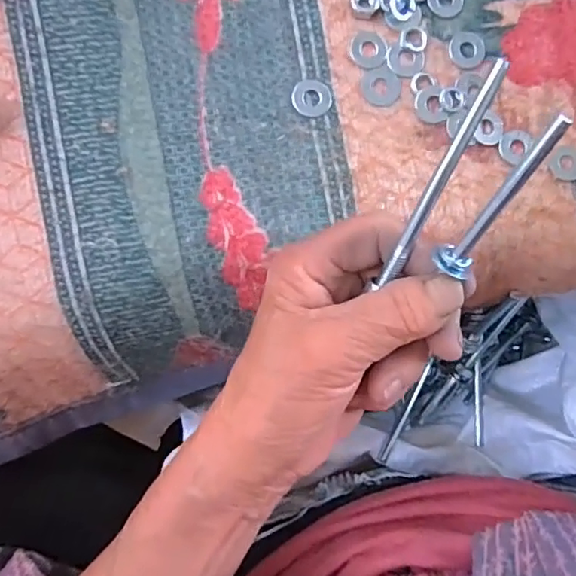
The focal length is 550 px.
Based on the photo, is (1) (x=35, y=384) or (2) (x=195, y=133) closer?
(2) (x=195, y=133)

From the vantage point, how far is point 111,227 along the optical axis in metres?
0.254

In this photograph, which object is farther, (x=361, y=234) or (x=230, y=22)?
(x=230, y=22)

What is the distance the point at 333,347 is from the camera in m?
0.206

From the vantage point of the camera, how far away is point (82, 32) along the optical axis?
24.6cm

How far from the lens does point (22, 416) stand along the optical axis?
0.299m

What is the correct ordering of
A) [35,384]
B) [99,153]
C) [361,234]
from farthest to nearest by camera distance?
[35,384]
[99,153]
[361,234]

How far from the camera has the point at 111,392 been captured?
1.019ft

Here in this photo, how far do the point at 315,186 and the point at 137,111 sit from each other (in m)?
0.090

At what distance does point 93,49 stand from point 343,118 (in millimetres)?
120

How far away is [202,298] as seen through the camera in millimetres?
266

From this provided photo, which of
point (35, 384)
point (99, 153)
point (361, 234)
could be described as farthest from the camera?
point (35, 384)

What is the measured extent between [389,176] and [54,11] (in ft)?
0.562

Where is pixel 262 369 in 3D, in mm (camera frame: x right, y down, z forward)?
(-9, 30, 217)

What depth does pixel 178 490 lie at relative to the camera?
0.234 metres

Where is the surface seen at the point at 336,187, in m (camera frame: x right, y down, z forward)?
(0.024, -0.050, 0.258)

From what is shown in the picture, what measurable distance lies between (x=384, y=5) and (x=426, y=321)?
15.8cm

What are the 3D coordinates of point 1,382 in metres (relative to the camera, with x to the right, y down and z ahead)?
(-0.137, 0.043, 0.281)

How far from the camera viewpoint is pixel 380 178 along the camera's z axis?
259 mm

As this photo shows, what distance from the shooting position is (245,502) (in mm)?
232

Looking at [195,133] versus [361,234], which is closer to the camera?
[361,234]

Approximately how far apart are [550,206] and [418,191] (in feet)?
0.225
